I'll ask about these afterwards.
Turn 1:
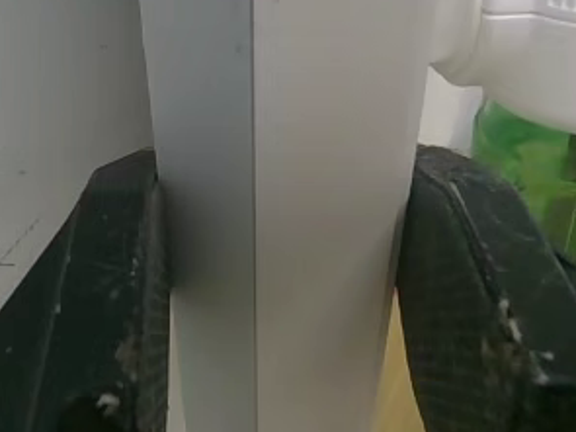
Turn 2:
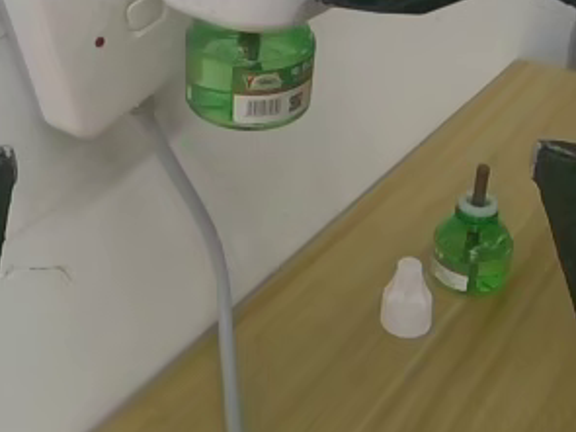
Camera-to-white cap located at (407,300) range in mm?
425 mm
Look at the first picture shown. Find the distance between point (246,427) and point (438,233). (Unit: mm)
42 mm
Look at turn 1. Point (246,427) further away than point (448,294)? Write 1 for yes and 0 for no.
1
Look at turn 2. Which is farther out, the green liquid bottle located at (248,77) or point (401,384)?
Point (401,384)
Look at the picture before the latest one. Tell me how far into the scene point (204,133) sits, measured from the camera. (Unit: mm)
78 mm
